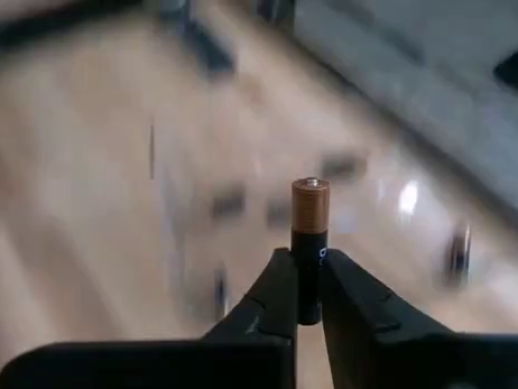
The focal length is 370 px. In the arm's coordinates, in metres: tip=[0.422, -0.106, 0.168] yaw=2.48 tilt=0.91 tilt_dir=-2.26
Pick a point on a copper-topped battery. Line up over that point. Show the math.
Copper-topped battery: at (310, 229)
Spot straight below the gripper: (310, 264)
Error right in the picture ≈ -0.002 m
Error up in the picture ≈ 0.002 m
Picture right, in the arm's axes = (cos(yaw), sin(yaw)) = (cos(2.48), sin(2.48)) = (-0.789, 0.614)
Picture up, in the arm's axes = (-sin(yaw), cos(yaw)) = (-0.614, -0.789)
Move = error right × picture right + error up × picture up = -0.002 × (-0.789, 0.614) + 0.002 × (-0.614, -0.789) = (0.000, -0.003) m
New position = tip + move = (0.422, -0.106) + (0.000, -0.003) = (0.422, -0.109) m
Length of the move = √(0.000² + (-0.003)²) = 0.003 m
Already lined up (within 0.02 m)? 0.003 < 0.02, so yes
